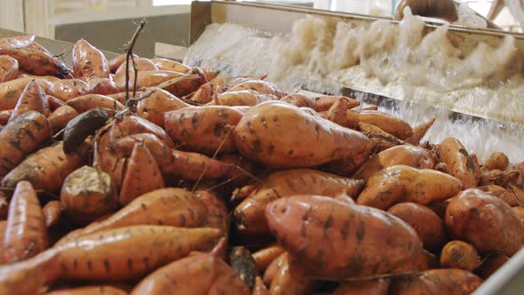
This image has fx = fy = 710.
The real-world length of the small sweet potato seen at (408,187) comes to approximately 13.7 cm.
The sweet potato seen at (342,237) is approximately 8.3 cm in width.
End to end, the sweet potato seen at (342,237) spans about 17.4 cm.
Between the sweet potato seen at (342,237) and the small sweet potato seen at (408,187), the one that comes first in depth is the sweet potato.
